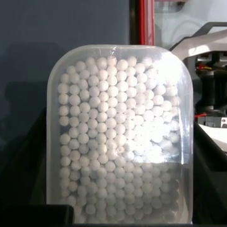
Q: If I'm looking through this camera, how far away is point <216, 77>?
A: 88.0 cm
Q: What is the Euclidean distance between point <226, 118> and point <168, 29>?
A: 49.7 cm
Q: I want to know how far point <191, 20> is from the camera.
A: 105.6 cm
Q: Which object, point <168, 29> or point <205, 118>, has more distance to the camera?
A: point <168, 29>
